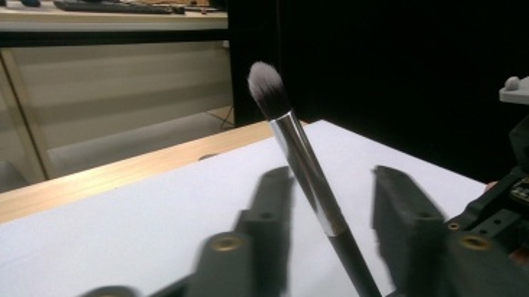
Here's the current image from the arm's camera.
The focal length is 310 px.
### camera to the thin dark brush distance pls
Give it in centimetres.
7.7

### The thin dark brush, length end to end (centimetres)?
1.4

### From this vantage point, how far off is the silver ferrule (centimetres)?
8.1

